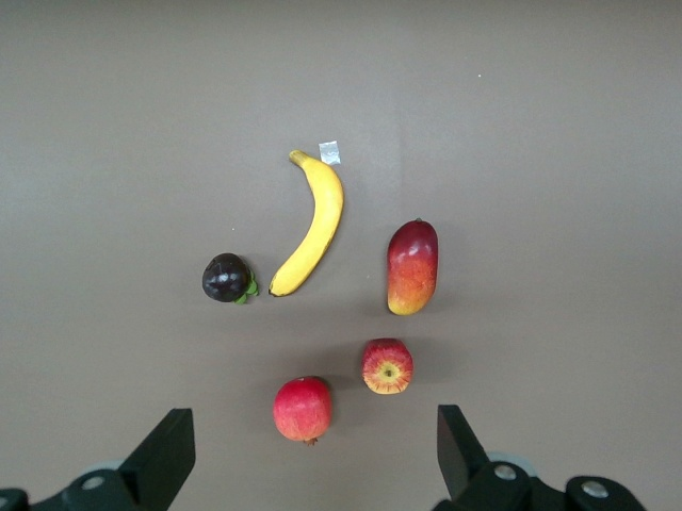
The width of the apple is 6 centimeters.
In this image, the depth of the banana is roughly 52 centimeters.
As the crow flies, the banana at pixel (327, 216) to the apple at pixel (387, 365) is 20 centimeters.
